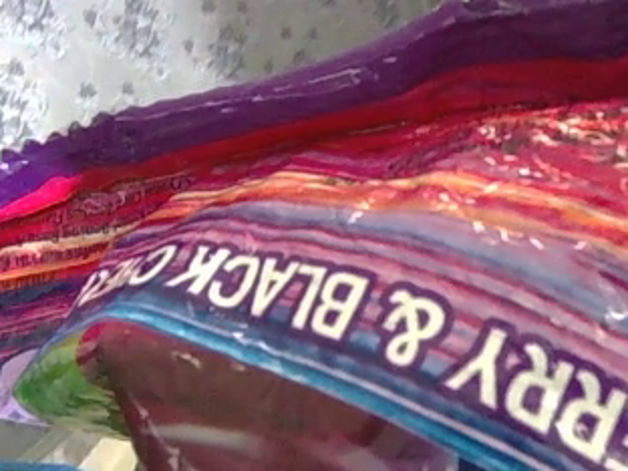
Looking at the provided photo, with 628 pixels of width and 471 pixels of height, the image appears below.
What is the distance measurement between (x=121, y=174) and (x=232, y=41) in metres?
0.59

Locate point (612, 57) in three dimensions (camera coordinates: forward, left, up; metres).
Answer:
(0.064, -0.025, 0.015)

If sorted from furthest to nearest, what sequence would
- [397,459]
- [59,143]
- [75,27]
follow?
1. [75,27]
2. [59,143]
3. [397,459]

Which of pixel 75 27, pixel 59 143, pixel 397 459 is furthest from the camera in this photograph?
pixel 75 27

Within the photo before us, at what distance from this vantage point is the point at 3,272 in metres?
0.09

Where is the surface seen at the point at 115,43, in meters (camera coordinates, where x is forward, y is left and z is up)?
(0.585, 0.145, 0.142)

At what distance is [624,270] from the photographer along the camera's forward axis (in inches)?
2.35

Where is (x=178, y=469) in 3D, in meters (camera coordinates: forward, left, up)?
(0.060, 0.010, -0.017)

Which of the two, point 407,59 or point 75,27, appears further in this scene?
point 75,27

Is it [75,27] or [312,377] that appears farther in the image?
[75,27]

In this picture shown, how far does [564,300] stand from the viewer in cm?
5.8

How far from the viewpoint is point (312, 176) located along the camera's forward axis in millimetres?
69

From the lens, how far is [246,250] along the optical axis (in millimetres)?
64

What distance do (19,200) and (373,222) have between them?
4.1 centimetres

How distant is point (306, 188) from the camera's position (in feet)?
0.22

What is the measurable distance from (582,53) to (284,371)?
36 millimetres

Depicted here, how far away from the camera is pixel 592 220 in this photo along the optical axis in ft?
0.20

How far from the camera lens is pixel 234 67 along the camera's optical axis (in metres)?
0.66

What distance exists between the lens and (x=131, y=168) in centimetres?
7.9

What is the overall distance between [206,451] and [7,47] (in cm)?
53.5

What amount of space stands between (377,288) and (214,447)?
17mm
